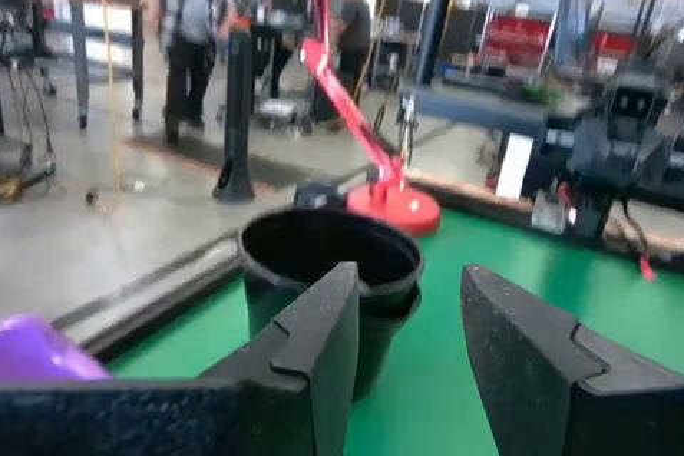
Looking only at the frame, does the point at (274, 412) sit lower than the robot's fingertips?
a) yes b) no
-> a
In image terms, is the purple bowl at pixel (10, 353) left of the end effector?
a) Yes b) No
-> a
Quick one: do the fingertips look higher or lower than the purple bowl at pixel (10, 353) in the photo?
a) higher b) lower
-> a
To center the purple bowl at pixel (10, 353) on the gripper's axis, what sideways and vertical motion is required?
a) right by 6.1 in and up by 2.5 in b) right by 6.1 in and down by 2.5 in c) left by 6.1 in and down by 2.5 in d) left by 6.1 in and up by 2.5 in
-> c
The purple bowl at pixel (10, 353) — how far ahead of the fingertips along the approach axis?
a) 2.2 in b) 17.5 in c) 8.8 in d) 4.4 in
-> a
